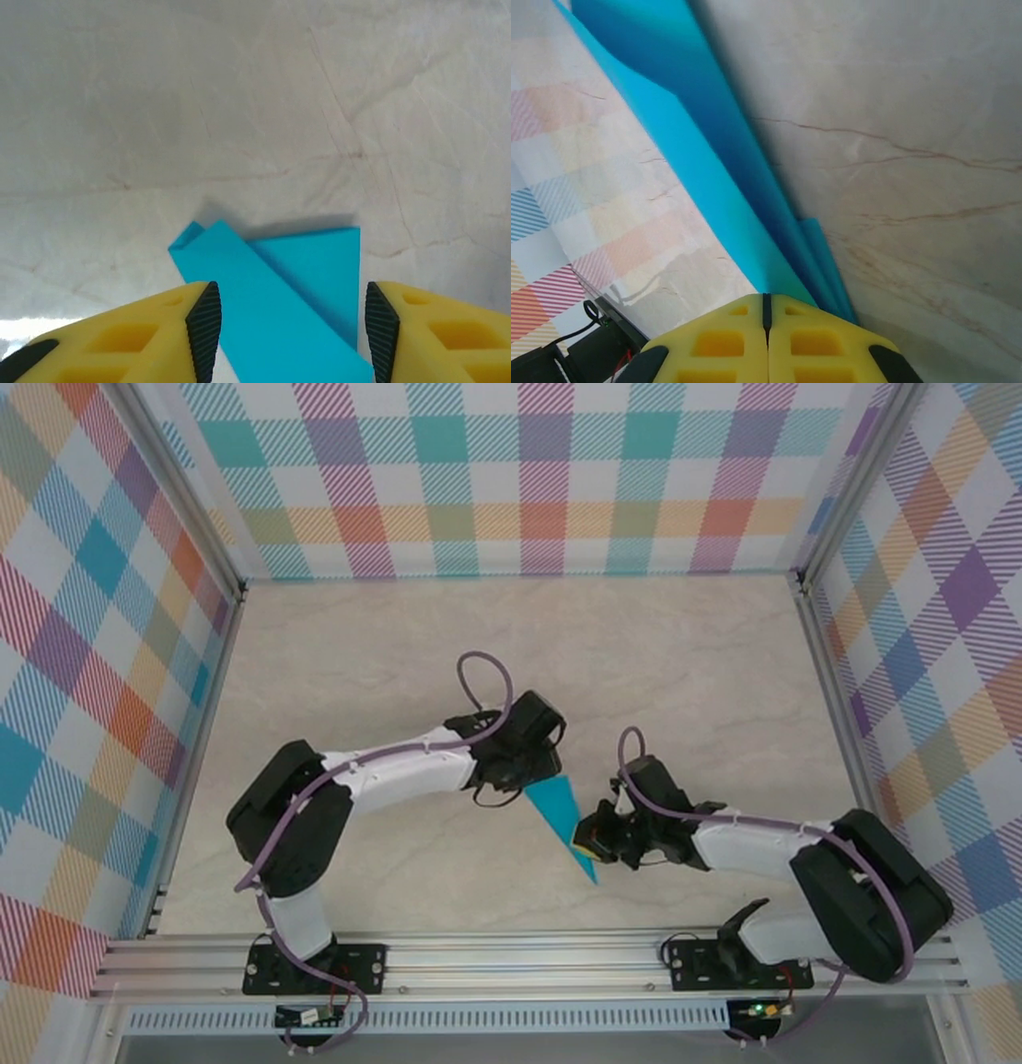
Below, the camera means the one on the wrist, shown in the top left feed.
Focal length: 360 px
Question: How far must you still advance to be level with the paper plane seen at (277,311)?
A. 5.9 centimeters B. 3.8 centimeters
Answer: B.

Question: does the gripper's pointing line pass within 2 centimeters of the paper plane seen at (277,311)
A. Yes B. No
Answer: B.

